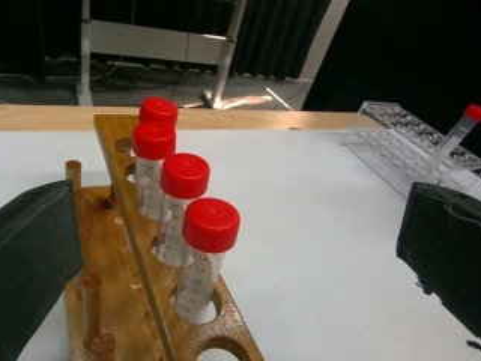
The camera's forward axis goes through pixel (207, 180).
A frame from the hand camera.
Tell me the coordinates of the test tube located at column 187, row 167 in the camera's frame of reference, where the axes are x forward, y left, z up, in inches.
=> 5.5, 0.3, 0.2
